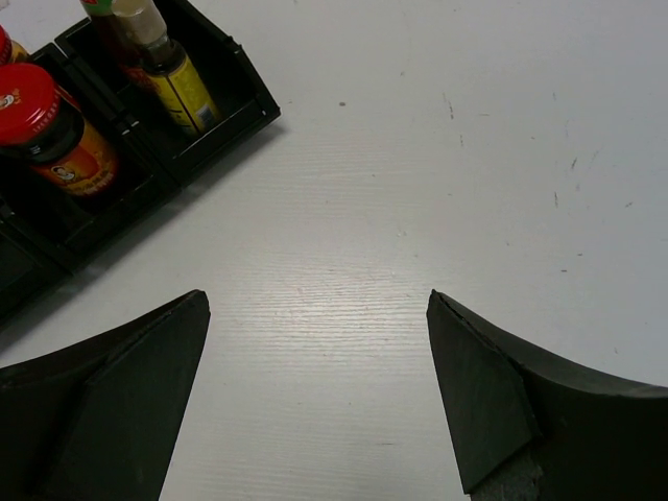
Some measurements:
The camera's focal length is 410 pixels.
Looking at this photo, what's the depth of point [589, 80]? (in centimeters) Somewhere near 41.5 cm.
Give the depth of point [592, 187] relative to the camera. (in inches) Somewhere near 14.8 in.
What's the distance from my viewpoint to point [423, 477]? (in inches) That's 12.1 in.
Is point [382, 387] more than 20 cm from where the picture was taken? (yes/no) yes
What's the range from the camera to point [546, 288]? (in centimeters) 34.7 cm or so.
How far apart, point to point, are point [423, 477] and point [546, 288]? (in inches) Straight line: 7.3 in.
